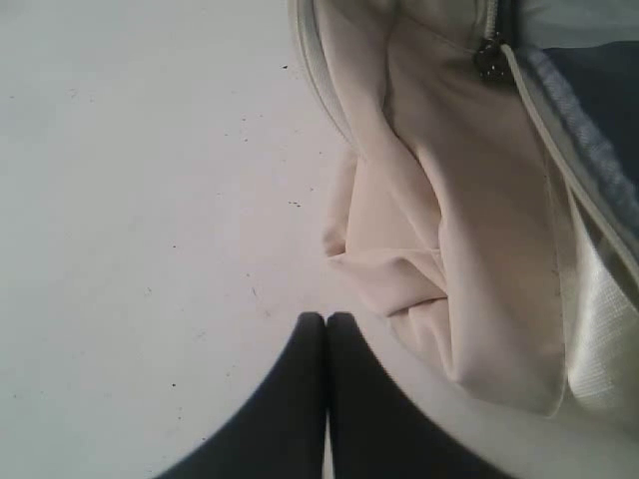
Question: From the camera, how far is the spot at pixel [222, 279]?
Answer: 27.2 centimetres

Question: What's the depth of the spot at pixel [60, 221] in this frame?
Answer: 32.2 centimetres

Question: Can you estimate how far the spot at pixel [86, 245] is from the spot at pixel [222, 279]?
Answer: 9.6 centimetres

